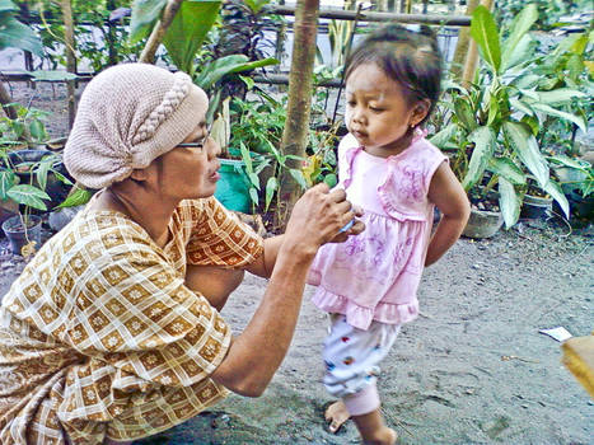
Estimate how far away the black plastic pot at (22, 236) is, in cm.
331.6
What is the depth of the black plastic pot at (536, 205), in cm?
427.0
